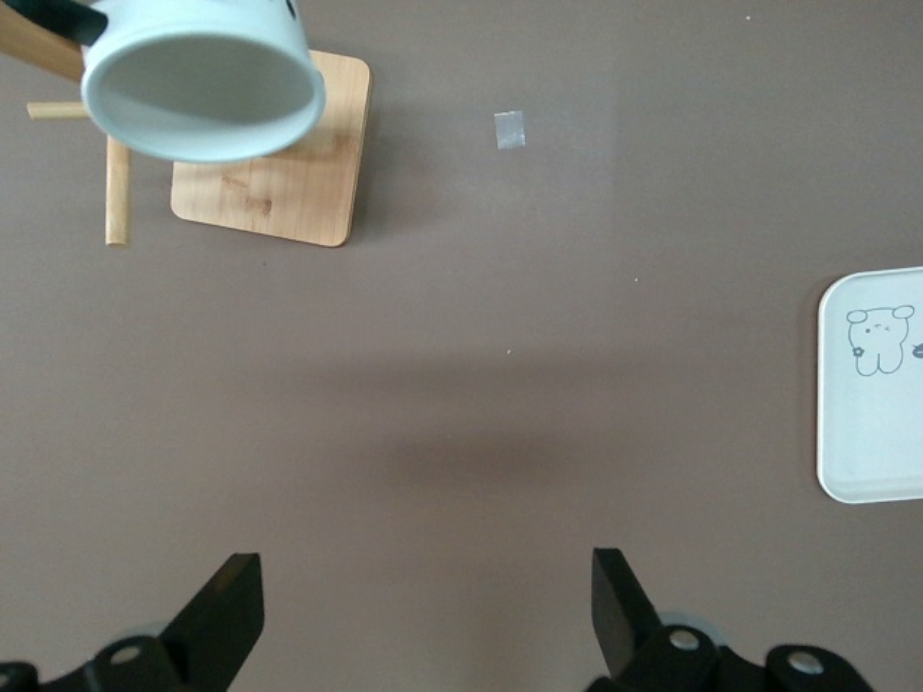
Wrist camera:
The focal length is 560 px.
Prompt: Would the gripper still be short of the cup at (204, 80) after advancing 0.056 m in the direction it points? Return a boolean.
Response: true

Prompt: The cup at (204, 80), relative to the gripper: left side or right side?
Response: left

Prompt: I need the offset from my fingertips to the rack at (274, 191) along my own left/right, up/down and forward/back axes.
Response: left: 0.159 m, up: 0.175 m, forward: 0.344 m

Prompt: Up or down in the image to point at the cup at (204, 80)?
Response: up

